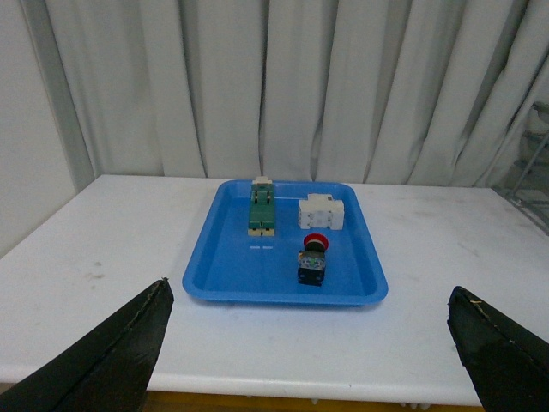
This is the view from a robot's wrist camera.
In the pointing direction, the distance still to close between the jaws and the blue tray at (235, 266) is 12.6 in.
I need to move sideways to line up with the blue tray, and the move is 2.6 in to the left.
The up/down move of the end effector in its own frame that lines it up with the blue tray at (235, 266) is 10.0 in down.
